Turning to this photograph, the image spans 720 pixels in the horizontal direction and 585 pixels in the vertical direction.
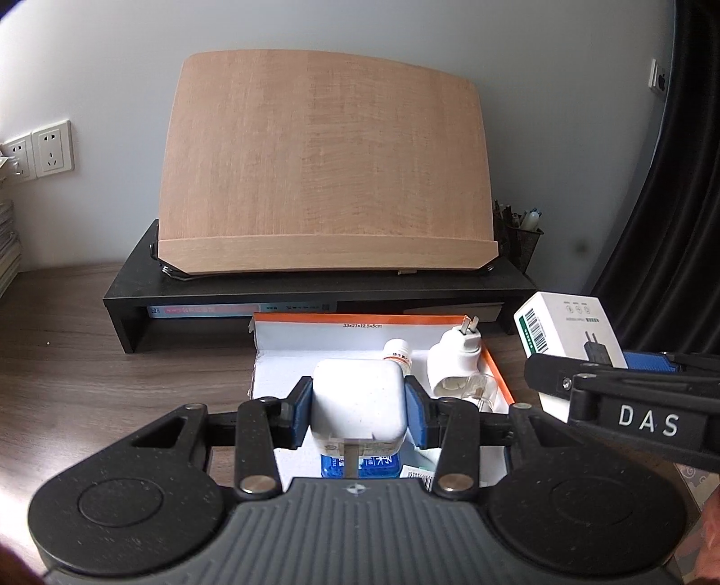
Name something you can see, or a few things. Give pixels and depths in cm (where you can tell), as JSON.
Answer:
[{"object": "white power adapter cube", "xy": [358, 405], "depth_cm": 13.1}, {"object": "small white bottle", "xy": [398, 353]}, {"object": "open white cardboard box", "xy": [497, 367]}, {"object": "wooden desk", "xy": [113, 360], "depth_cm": 29.5}]

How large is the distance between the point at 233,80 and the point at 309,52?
0.099m

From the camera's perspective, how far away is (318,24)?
31.8 cm

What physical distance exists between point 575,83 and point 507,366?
0.523 meters

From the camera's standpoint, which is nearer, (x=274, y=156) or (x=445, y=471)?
(x=445, y=471)

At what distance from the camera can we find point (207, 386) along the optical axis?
298 mm

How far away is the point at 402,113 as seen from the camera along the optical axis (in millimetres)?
350

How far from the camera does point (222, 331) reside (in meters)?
0.358

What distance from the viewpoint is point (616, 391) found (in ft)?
0.239

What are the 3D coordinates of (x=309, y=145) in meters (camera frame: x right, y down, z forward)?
(-0.053, -0.174, 0.329)

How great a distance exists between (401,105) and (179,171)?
0.265m

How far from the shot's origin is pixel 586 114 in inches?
17.69

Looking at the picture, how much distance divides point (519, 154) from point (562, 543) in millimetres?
594

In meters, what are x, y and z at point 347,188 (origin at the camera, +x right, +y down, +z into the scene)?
(-0.012, -0.127, 0.342)

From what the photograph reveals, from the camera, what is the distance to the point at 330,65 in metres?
0.324

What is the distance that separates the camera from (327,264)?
0.327 m

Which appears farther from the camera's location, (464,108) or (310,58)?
(464,108)

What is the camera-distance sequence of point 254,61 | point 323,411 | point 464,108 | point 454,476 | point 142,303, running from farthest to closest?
point 464,108, point 254,61, point 142,303, point 323,411, point 454,476
